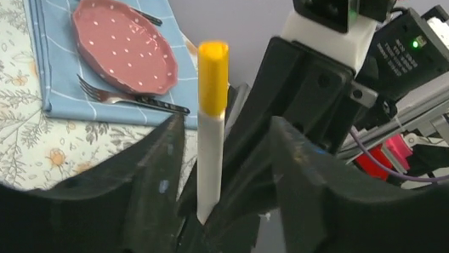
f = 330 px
Query: Given that the yellow cap seen at column 213, row 54 won't move, must the fork seen at column 105, row 96 go left or right to reach it?
(A) right
(B) left
Result: A
Query: With respect to the yellow cap seen at column 213, row 54, where is the fork seen at column 105, row 96 in depth from the camera: closer or farther?
(A) closer
(B) farther
Result: B
Query: To get the yellow cap seen at column 213, row 54 onto the fork seen at column 105, row 96, is the required image direction down or up?
(A) up
(B) down
Result: B
